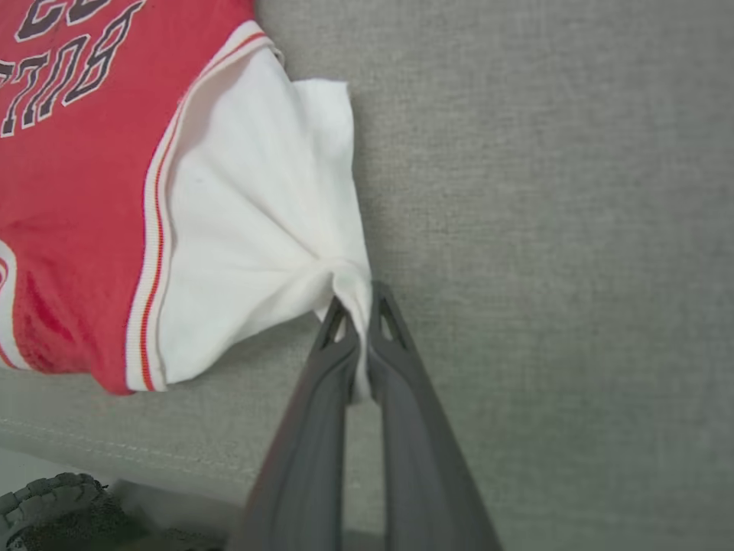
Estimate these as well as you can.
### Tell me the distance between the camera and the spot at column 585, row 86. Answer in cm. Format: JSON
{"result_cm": 12.7}

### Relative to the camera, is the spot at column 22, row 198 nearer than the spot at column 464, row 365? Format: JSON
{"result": false}

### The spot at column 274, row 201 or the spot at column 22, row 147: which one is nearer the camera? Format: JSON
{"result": "spot at column 274, row 201"}

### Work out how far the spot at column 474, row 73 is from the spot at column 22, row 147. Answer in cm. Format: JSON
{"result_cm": 23.1}

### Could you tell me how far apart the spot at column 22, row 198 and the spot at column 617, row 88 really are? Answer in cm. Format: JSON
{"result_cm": 26.7}

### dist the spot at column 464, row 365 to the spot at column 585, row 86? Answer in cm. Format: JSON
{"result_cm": 10.4}

